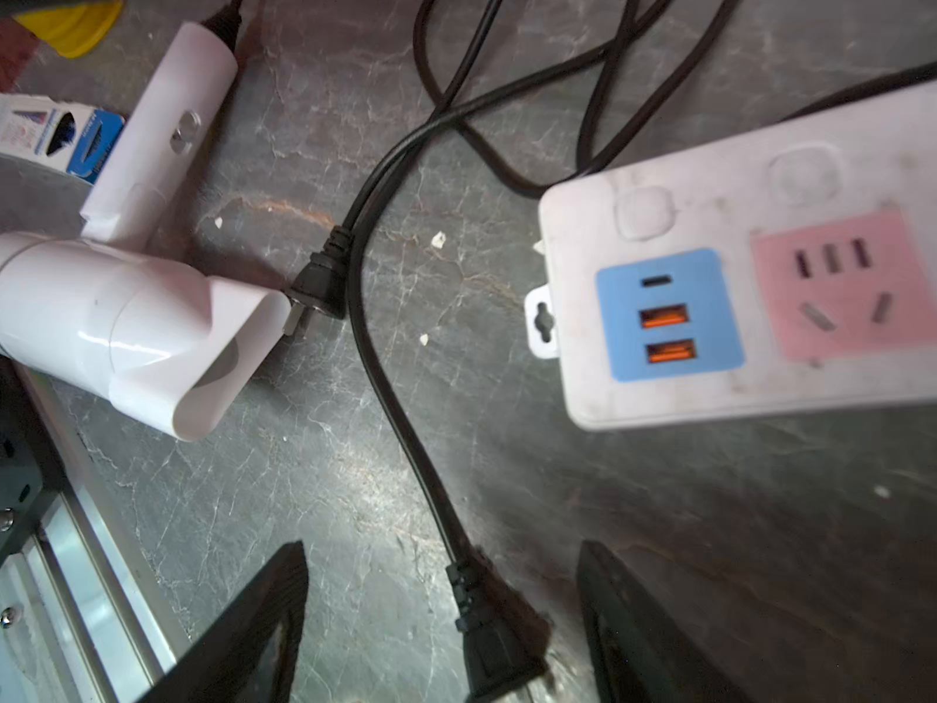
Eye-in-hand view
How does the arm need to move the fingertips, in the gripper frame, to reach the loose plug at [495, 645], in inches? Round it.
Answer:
Right 1 inch / down 2 inches / forward 0 inches
